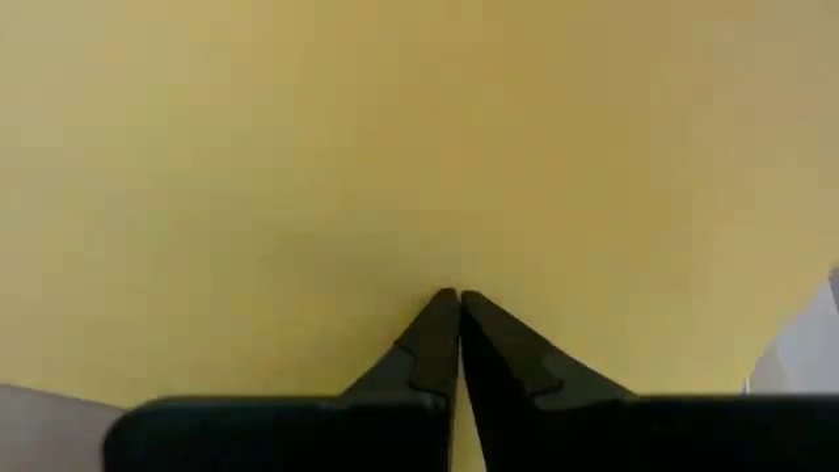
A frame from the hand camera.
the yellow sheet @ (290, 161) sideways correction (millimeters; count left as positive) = 40
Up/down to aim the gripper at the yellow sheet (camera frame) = up
